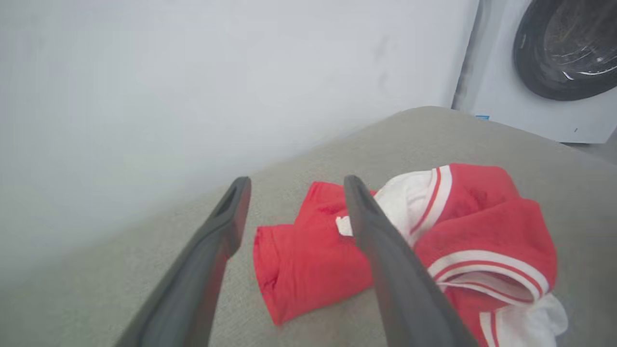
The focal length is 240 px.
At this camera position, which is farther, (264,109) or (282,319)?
(264,109)

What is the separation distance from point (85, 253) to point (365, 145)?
475 mm

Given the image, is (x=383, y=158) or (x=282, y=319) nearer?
(x=282, y=319)

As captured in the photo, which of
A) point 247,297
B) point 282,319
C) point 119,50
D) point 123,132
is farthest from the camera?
point 123,132

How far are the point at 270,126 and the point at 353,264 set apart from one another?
42.6 centimetres

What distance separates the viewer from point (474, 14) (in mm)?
758

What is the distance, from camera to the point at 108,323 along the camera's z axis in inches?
8.66

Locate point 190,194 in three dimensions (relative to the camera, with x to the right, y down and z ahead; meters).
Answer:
(-0.271, 0.067, 0.548)

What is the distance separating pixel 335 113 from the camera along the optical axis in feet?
2.159

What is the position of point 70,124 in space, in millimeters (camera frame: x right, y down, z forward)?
(-400, -71, 382)

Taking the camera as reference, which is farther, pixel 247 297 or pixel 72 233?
pixel 72 233

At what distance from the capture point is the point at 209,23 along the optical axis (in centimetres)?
41.7

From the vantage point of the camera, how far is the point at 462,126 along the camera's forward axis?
51.9 centimetres

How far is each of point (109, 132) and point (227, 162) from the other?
22.8 cm

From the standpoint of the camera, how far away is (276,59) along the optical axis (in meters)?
0.508

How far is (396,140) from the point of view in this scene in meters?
0.477

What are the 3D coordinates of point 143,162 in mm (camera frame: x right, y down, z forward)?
(-329, -8, 469)

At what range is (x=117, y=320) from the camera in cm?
22.2

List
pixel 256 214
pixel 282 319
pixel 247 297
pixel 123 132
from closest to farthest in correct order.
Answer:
pixel 282 319, pixel 247 297, pixel 256 214, pixel 123 132

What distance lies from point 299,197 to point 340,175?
0.268ft

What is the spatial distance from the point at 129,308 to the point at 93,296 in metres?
0.055

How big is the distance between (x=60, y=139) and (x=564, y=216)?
774 millimetres

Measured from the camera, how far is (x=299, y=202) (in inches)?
13.46
